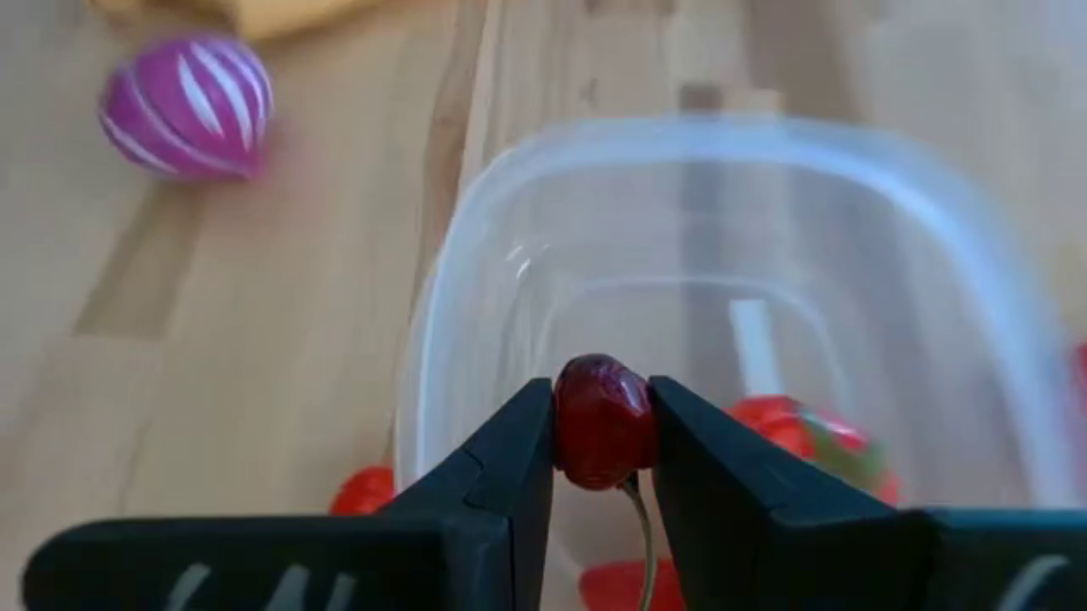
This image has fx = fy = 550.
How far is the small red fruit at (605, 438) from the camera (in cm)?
10.0
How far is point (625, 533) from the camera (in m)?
0.169
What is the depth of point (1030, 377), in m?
0.195
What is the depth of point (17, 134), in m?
0.214
